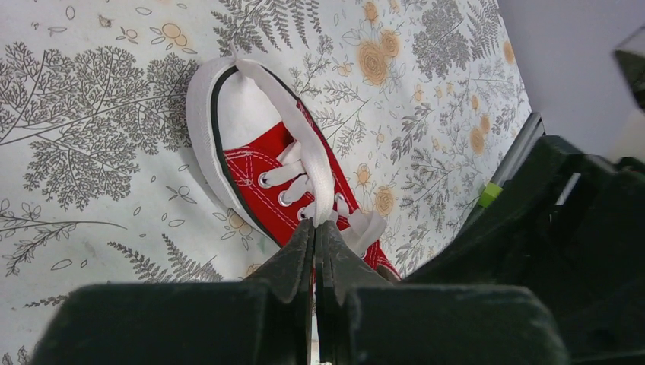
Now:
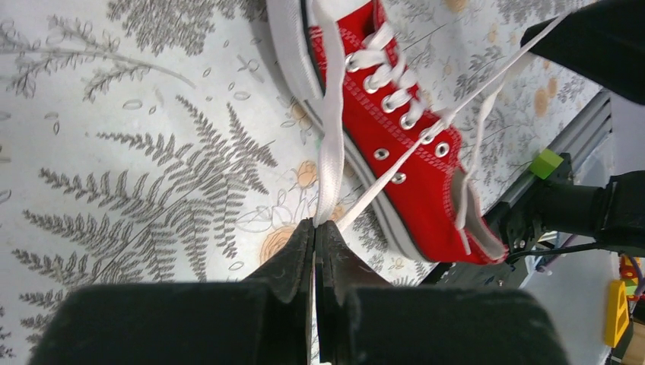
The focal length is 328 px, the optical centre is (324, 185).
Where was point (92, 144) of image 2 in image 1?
[21, 316]
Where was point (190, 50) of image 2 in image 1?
[117, 194]
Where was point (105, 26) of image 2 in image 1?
[23, 198]
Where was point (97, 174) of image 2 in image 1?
[29, 345]
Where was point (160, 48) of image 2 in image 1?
[85, 201]
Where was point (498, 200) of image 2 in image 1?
[452, 242]
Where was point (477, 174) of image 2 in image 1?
[427, 225]
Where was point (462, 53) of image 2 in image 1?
[392, 119]
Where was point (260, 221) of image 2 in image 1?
hidden
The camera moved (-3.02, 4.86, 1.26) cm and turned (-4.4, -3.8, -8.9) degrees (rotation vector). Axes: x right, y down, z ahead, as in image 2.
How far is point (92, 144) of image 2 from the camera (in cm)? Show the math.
Same point in image 1: (21, 316)
Lens distortion: small
Corrected for the turn = (21, 316) rotated by (4.4, 3.8, 8.9) degrees = (52, 239)
Parallax in y = 239 - 144 = 95 px
Pixels from centre = 239 - 185 = 54 px
Depth = (focal length * move down - pixels from centre * move ahead) / parallax = (328 * 4.86 - 54 * 1.26) / 95 = (1594.08 - 68.04) / 95 = 1526.04 / 95 = 16.1 cm
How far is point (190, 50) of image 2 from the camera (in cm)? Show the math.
Same point in image 1: (117, 194)
Lens distortion: small
Corrected for the turn = (117, 194) rotated by (4.4, 3.8, 8.9) degrees = (148, 140)
Parallax in y = 140 - 50 = 90 px
Pixels from centre = 140 - 185 = -45 px
Depth = (focal length * move down - pixels from centre * move ahead) / parallax = (328 * 4.86 - (-45) * 1.26) / 90 = (1594.08 - (-56.7)) / 90 = 1650.78 / 90 = 18.3 cm
